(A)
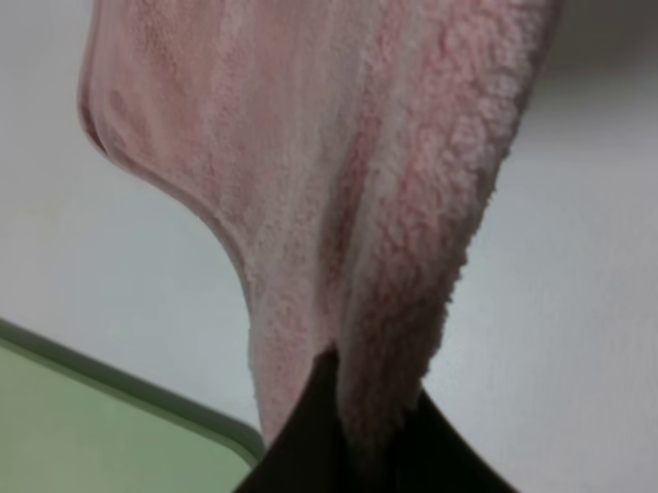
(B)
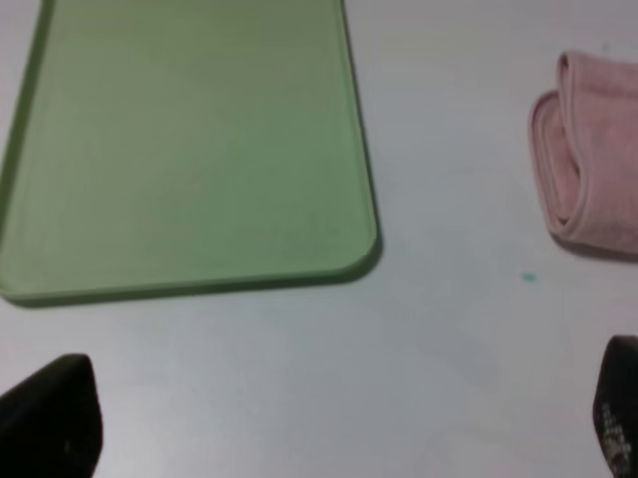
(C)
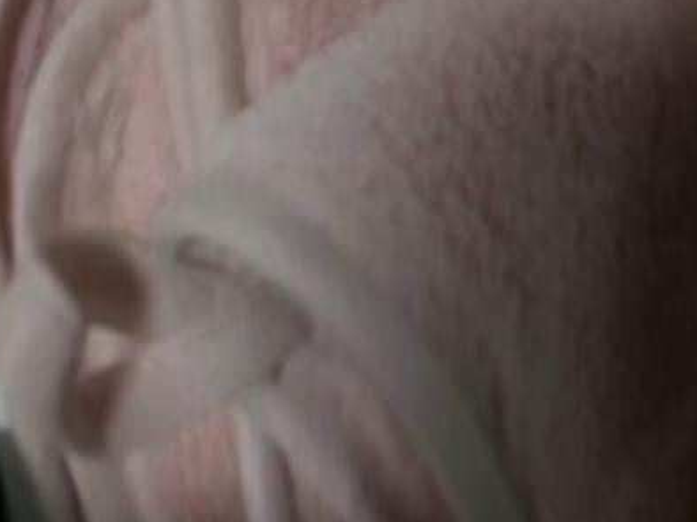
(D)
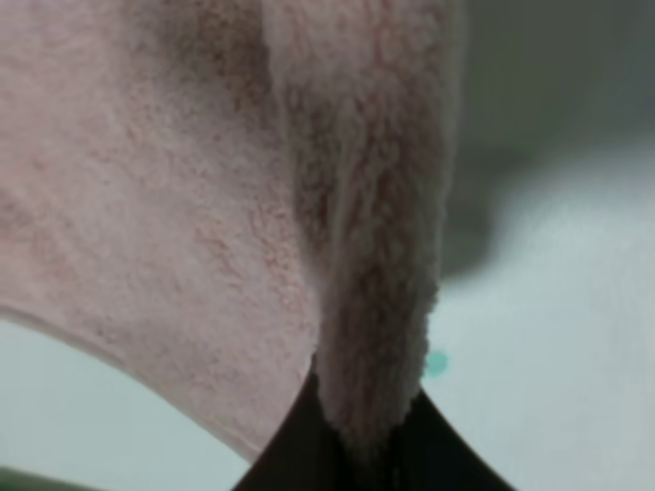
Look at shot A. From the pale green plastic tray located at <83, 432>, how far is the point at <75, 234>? 129 mm
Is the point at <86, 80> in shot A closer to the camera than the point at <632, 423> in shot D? no
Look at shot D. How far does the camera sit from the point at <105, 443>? 236 mm
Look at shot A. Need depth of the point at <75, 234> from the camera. 358 mm
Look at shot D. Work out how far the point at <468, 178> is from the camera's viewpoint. 138 mm
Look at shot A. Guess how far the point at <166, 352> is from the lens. 357 mm
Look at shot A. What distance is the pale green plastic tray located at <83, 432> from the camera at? 394 mm
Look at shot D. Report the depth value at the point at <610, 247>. 136 mm
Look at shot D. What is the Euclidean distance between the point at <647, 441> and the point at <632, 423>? 7 mm
